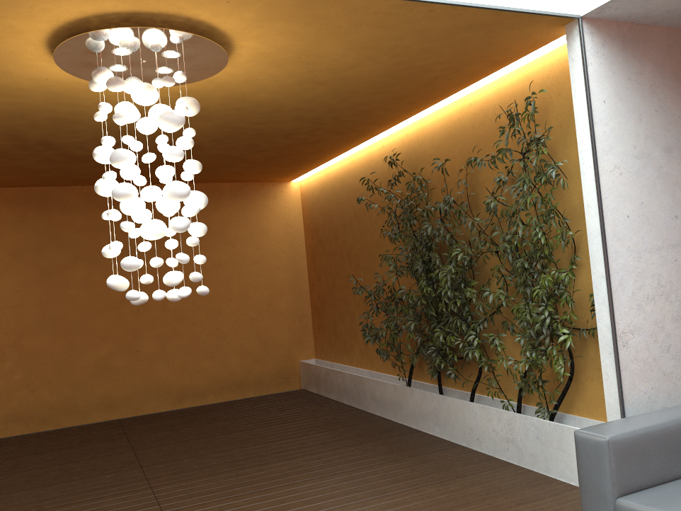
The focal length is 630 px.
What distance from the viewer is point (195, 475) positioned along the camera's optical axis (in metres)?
5.17

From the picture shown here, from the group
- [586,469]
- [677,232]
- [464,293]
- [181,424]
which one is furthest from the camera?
[181,424]

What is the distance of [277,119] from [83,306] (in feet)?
13.0

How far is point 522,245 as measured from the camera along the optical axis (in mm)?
4885

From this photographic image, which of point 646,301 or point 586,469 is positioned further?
point 646,301

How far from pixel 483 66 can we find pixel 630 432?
2802mm

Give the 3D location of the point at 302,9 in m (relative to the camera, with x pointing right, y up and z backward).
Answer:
(-0.21, 1.34, -3.41)

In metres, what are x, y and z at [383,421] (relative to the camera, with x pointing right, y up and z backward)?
(0.44, -1.72, -6.51)

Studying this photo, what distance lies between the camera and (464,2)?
139 inches

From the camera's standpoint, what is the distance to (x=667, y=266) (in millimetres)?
4049

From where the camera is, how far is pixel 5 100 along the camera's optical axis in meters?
4.44

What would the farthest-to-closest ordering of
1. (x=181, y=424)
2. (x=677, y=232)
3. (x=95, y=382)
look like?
1. (x=95, y=382)
2. (x=181, y=424)
3. (x=677, y=232)

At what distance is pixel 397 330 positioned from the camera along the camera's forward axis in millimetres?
5772

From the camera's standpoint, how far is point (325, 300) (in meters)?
8.59

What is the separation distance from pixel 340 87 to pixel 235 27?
1435 millimetres

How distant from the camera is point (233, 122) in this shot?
559 centimetres

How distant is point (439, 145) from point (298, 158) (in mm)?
2220

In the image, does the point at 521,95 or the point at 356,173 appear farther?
the point at 356,173

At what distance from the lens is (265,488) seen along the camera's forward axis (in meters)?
4.69

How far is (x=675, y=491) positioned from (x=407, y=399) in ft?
11.1

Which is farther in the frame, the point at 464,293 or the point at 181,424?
the point at 181,424

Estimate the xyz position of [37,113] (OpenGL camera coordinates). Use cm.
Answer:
(-233, 109, -481)

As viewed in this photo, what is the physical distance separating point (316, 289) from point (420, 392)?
10.5ft
